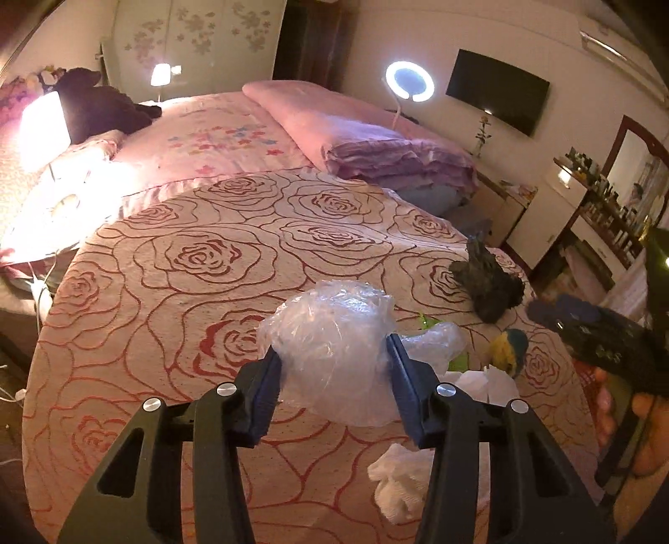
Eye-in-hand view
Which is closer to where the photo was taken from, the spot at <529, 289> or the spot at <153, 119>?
The spot at <529, 289>
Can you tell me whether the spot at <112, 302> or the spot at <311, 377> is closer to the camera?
The spot at <311, 377>
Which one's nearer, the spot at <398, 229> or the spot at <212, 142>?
The spot at <398, 229>
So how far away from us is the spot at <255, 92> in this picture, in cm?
136.8 cm
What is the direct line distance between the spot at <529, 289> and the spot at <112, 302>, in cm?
51.0 cm
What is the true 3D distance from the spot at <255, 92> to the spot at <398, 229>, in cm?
169.1 cm
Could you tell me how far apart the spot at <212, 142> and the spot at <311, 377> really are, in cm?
95.9 cm
